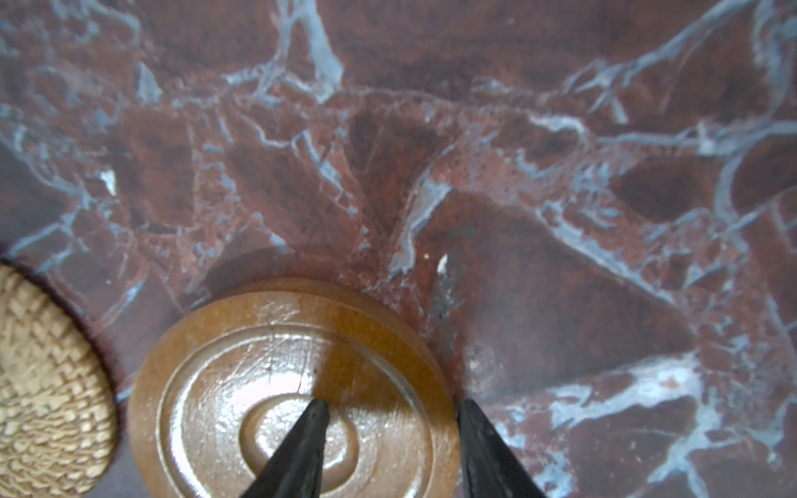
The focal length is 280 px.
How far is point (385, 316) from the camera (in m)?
0.086
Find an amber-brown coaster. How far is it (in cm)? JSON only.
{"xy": [294, 341], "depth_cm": 8.4}
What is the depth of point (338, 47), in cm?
7.4
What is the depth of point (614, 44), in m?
0.073
